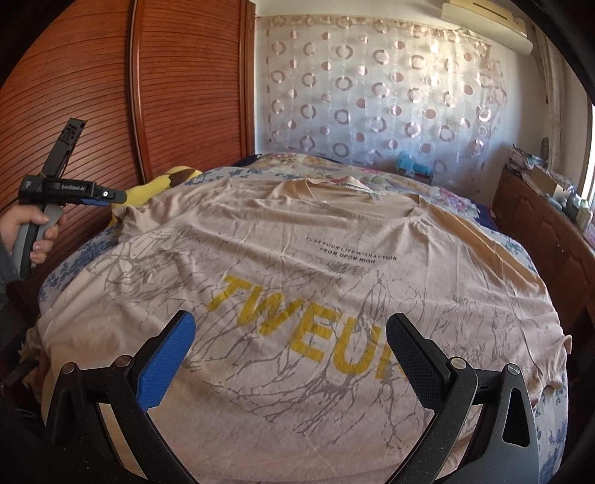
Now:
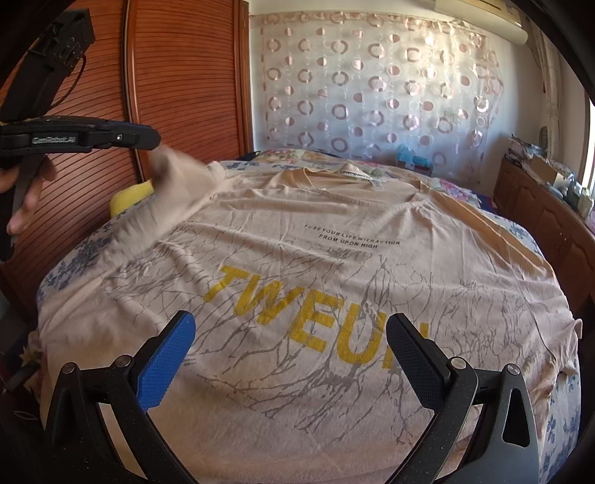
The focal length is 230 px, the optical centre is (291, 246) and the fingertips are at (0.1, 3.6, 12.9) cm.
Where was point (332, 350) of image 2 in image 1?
[329, 361]
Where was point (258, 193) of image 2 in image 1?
[261, 203]
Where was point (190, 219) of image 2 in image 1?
[194, 227]
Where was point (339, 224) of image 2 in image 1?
[339, 237]
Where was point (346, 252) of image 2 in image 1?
[344, 267]
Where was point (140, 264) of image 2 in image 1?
[144, 271]
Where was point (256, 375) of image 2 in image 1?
[258, 382]
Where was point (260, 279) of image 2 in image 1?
[262, 290]
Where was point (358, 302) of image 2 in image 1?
[354, 316]
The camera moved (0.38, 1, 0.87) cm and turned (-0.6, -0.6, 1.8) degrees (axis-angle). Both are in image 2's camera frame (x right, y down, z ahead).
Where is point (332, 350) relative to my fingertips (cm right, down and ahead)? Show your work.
In image 1: (329, 361)
Lens distortion: too large to triangulate
Estimated depth ≈ 13.4 cm
Right of the camera ≈ 2.6 cm
Down from the camera ≈ 6.6 cm
From the fingertips = (right, down, depth) − fingertips = (2.6, 6.6, 13.4) − (0.1, 3.6, 12.9) = (2.5, 3.0, 0.5) cm
Between the fingers? no
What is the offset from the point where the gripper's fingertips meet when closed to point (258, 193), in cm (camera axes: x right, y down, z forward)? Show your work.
In image 1: (261, 203)
Lens distortion: small
Without the rotation = (261, 203) rotated by (0.6, 0.6, -1.8) degrees = (262, 201)
Disparity in y = 201 − 193 = 8 px, too small to triangulate
Estimated depth ≈ 30.2 cm
Right of the camera ≈ -4.4 cm
Down from the camera ≈ -7.2 cm
From the fingertips = (right, down, depth) − fingertips = (-4.4, -7.2, 30.2) − (0.1, 3.6, 12.9) = (-4.5, -10.8, 17.3) cm
Between the fingers? no
